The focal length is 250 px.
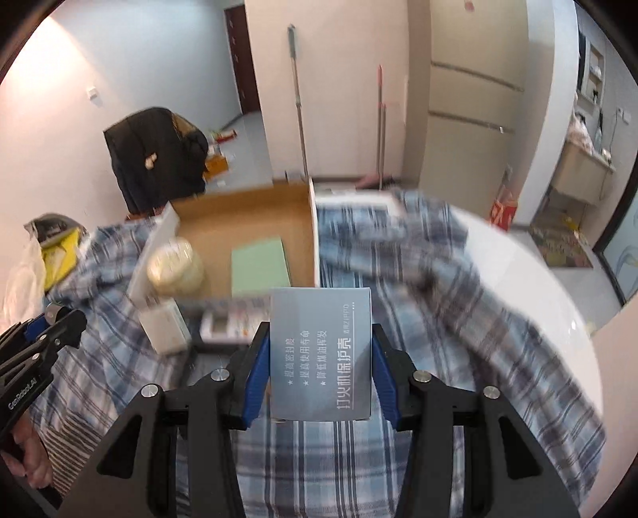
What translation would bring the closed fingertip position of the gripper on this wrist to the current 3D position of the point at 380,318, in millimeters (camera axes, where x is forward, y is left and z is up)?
(117, -64, -18)

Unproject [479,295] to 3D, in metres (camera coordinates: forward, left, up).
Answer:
(0.198, -0.155, -0.028)

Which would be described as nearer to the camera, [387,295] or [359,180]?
[387,295]

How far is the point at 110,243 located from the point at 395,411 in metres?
0.492

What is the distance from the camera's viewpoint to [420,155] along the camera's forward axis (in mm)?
1091

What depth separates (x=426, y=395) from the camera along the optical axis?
6.3 cm

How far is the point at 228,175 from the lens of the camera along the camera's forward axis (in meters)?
2.016

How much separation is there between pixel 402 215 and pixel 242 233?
23.8 centimetres

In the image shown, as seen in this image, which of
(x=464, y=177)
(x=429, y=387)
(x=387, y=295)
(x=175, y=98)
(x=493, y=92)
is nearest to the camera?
(x=429, y=387)

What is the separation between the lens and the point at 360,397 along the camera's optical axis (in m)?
0.094

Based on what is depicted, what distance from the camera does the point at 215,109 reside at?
275.1 cm

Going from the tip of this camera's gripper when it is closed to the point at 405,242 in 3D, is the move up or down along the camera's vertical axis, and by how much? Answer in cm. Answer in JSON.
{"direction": "up", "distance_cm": 6.4}

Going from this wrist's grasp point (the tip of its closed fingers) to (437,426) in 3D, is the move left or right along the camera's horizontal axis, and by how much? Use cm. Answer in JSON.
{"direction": "right", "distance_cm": 3.1}

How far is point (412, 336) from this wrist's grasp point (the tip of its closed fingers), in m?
0.141

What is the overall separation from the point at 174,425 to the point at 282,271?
228 mm

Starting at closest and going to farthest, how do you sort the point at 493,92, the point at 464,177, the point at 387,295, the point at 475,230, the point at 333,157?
1. the point at 387,295
2. the point at 475,230
3. the point at 493,92
4. the point at 464,177
5. the point at 333,157

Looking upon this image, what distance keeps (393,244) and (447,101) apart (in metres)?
1.015

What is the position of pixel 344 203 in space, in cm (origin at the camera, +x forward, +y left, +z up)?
(38.0, -4.1, 10.0)

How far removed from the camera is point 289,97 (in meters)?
1.257

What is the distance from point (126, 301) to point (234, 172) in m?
2.057

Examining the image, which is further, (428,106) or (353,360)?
(428,106)

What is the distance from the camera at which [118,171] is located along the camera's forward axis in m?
1.025

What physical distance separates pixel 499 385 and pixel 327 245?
0.260 m

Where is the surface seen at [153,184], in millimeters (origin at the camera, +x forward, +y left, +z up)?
(1177, 994, 495)

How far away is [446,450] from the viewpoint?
0.136 ft

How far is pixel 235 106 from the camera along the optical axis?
326.5 centimetres
